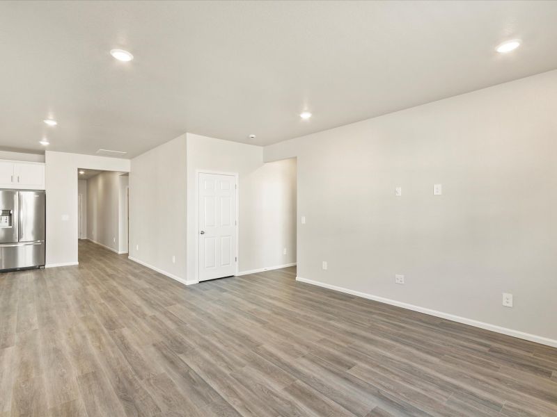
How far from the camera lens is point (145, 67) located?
2641 millimetres

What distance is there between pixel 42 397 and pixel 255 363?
1.57 m

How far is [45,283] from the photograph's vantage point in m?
5.20

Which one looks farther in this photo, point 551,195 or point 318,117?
point 318,117

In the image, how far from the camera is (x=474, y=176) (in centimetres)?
327

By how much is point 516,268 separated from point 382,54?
8.48ft

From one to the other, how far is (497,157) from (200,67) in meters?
3.24

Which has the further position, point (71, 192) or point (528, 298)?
point (71, 192)

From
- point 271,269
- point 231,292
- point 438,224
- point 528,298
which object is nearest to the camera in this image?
point 528,298

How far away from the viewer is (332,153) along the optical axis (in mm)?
4797

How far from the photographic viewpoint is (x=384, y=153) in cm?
410

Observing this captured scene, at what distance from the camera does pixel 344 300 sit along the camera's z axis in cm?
422

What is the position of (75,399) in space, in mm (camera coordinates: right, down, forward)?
(-1439, 1360, 2027)

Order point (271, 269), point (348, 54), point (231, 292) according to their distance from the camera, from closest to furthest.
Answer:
point (348, 54) < point (231, 292) < point (271, 269)

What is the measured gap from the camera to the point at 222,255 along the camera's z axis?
219 inches

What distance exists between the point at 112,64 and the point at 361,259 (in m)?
3.90

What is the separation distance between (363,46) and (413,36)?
1.22 feet

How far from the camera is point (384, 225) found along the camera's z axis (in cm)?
409

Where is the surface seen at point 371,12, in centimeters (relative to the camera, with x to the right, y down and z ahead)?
(63, -133, 193)

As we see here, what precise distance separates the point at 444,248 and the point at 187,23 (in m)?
3.54

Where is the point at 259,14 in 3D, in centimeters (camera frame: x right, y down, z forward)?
(-13, -132, 194)

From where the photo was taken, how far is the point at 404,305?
12.7ft

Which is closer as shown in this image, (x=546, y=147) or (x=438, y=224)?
(x=546, y=147)
